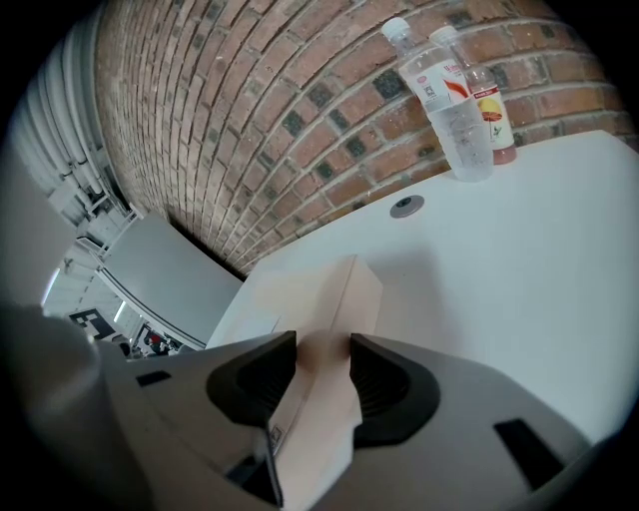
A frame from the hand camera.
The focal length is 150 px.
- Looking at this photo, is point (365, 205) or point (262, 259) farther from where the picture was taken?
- point (262, 259)
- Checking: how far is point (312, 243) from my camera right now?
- 15.8 inches
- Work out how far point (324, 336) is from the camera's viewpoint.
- 3.9 inches
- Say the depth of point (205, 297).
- 32.0 inches
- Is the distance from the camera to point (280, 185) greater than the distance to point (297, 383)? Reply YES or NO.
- YES
